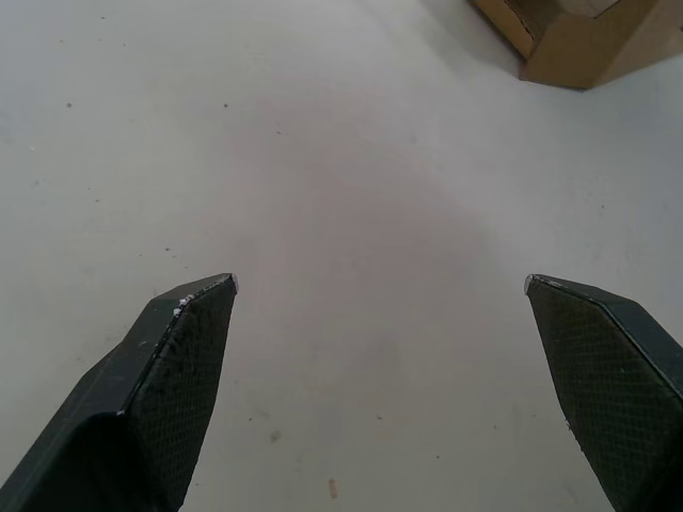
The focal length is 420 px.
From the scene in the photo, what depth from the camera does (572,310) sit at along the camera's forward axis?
3.21 inches

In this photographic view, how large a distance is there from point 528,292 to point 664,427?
0.044 m

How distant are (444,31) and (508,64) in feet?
0.128

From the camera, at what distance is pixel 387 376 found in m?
0.131

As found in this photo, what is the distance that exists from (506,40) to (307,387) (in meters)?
0.216

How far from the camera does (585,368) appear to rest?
7.7 cm

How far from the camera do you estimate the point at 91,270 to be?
0.129 meters

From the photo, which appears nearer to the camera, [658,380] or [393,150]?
[658,380]

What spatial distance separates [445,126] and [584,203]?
0.075 meters

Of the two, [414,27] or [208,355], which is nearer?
[208,355]

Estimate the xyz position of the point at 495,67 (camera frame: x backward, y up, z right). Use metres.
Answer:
(-0.220, 0.099, 0.081)

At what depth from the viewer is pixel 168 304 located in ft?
0.247

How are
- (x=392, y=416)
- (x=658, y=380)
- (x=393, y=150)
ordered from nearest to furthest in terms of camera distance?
(x=658, y=380), (x=392, y=416), (x=393, y=150)

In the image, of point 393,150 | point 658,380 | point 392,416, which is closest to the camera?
point 658,380

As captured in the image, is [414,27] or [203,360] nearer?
[203,360]

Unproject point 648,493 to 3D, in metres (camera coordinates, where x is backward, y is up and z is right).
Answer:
(-0.061, -0.035, 0.045)

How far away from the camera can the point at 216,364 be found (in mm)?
83

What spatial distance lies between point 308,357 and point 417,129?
0.372 ft

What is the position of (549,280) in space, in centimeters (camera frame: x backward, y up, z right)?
(-9.3, -0.6, 4.6)

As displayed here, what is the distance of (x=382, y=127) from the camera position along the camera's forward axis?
180mm

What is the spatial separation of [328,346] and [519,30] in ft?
0.580

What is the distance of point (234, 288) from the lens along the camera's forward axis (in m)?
0.098

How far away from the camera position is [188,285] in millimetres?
87
